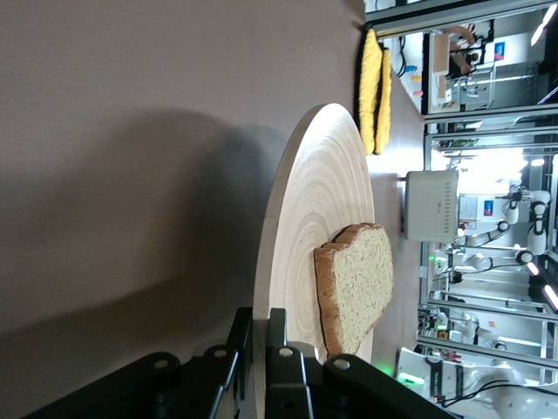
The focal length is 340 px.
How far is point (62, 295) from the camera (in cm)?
16.7
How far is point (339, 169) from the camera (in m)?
0.31
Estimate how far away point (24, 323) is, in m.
0.15
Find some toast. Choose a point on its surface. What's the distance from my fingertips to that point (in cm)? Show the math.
Where the fingertips would meet: at (260, 341), depth ≈ 16.4 cm
Toast: at (357, 279), depth ≈ 32.9 cm
Ahead = object depth − fingertip depth = 32.9 − 16.4 = 16.5 cm
Right of the fingertips ≈ 8.5 cm
Down from the fingertips ≈ 0.2 cm
Distance = √(ahead² + right² + down²) = √(16.5² + 8.5² + 0.2²) = 18.6 cm
